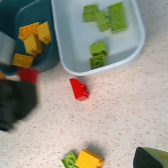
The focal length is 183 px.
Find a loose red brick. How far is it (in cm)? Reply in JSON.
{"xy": [78, 89], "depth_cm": 37.7}
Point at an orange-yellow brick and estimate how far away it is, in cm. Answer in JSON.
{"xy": [89, 161], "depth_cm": 34.0}
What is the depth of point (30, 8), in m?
0.527
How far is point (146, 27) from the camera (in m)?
0.369
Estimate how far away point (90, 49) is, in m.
0.379
